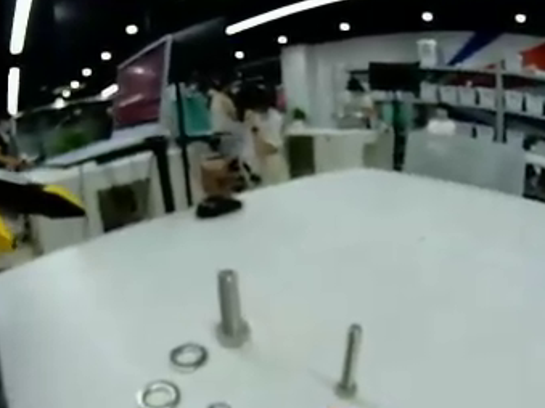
What's the range from the camera to the surface at (420,230)? A rough figure will do. 58 centimeters.
Tell me whether the surface at (494,166) is closer to the camera than the surface at (386,105). Answer yes or no. Yes.
Can you measure the surface at (386,105) to the surface at (304,259)? A rough figure will do. 393 centimeters.
Please tell me the depth of the surface at (95,77) as seen from the camera. A rough figure will do. 437 centimeters.
